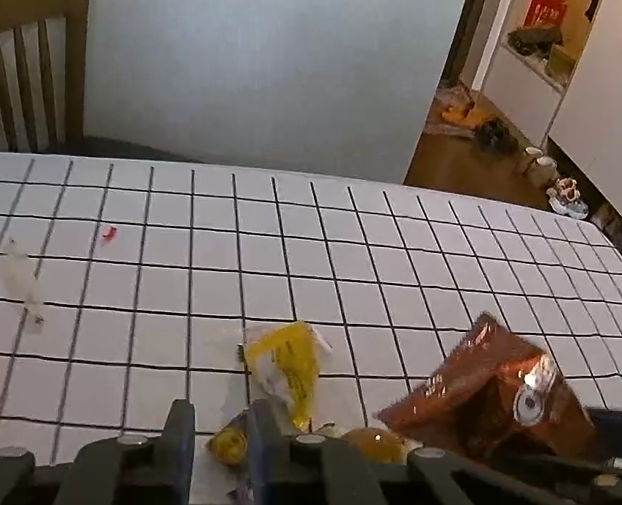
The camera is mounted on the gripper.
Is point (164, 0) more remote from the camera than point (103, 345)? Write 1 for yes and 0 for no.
1
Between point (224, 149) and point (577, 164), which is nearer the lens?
The nearer one is point (224, 149).
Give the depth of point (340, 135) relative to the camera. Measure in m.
Estimated at 1.30 m.
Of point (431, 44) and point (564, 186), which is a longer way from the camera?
Point (564, 186).
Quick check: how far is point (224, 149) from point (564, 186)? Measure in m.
Around 1.69 m.
